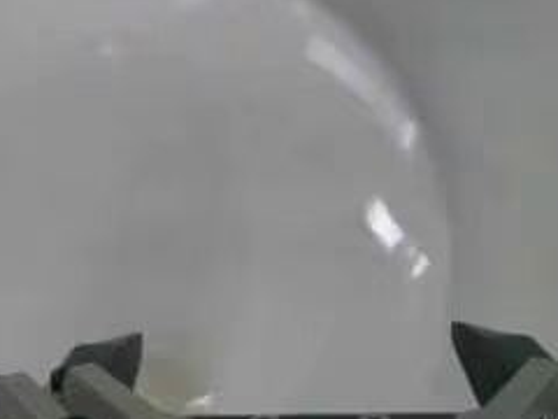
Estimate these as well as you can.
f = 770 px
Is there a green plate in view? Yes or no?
no

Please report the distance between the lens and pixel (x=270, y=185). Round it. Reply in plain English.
0.40 meters from the camera.

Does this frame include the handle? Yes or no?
no

